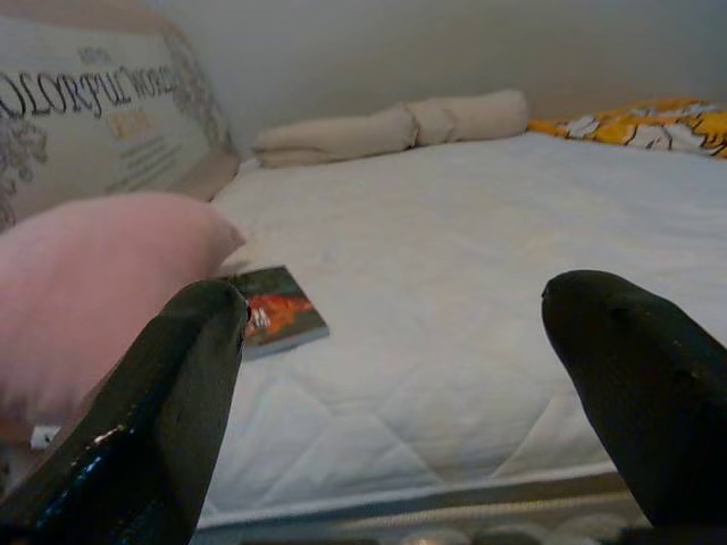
Prompt: In this picture, how far from the camera is the book at (278,317) in centimetres?
Response: 52.9

Prompt: Now find how far pixel (412,497) is from the book at (278,317). I need it in centimetres.
Response: 24.2

Prompt: When you look at this photo, can you tell me which of the two, pixel (493,408) or pixel (598,253), is positioned farther away from the camera that took it?
Response: pixel (598,253)

Prompt: Determine the distance from pixel (493,408) to pixel (443,377). I need it in centimetres.
Response: 5.2

Prompt: From where this photo was taken, how far away is pixel (658,270) in centimetres?
Response: 54.9

Prompt: Could you estimate how far pixel (443,377) is from the camera in centimetres?
Response: 43.2

